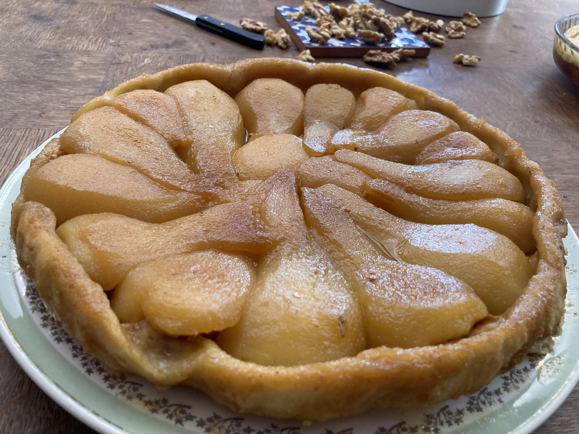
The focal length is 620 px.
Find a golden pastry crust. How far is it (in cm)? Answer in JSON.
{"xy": [311, 378], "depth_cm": 26.3}
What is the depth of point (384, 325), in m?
0.283
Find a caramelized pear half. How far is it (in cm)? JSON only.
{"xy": [158, 239], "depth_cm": 29.7}
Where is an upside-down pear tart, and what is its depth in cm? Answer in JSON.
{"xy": [295, 237], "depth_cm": 30.9}
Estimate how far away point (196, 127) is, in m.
0.361
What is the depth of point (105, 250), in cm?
28.9
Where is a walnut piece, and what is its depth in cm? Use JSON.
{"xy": [388, 57], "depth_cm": 58.0}
